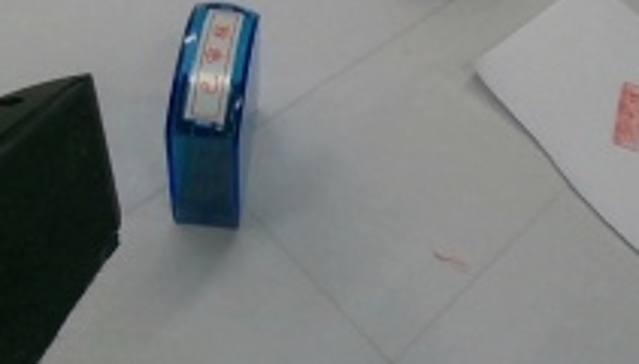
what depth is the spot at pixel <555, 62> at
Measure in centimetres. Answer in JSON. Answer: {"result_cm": 26.7}
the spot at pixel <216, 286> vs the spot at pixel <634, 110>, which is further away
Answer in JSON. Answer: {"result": "spot at pixel <634, 110>"}
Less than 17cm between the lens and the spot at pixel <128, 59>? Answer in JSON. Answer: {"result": false}
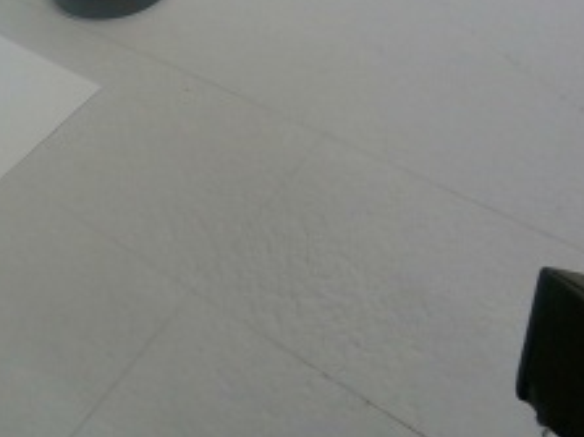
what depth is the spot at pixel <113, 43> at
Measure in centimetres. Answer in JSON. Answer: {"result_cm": 27.9}
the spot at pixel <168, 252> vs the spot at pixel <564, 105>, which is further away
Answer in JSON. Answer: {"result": "spot at pixel <564, 105>"}
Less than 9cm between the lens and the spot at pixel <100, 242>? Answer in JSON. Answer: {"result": false}
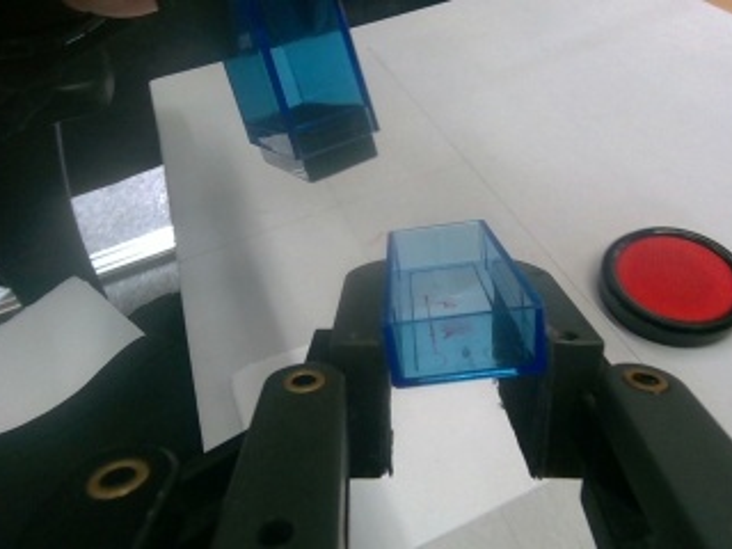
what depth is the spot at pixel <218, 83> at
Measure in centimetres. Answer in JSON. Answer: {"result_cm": 45.2}
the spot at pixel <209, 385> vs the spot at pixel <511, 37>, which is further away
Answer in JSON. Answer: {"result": "spot at pixel <511, 37>"}
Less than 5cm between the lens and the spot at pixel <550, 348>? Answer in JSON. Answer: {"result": false}
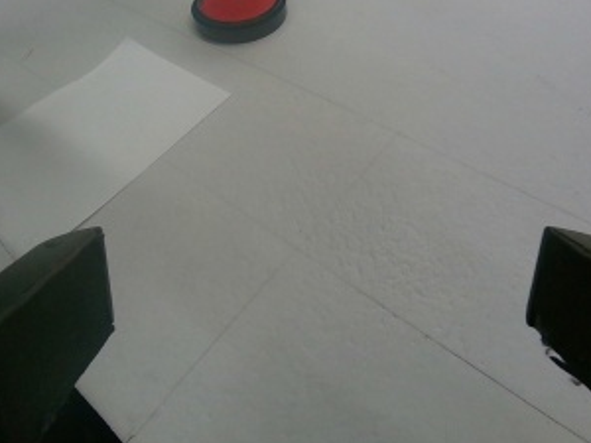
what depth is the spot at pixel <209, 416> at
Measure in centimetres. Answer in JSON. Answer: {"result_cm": 16.9}
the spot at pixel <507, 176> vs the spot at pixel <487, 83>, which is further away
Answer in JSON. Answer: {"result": "spot at pixel <487, 83>"}
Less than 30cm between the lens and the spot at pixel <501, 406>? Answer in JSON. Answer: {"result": true}
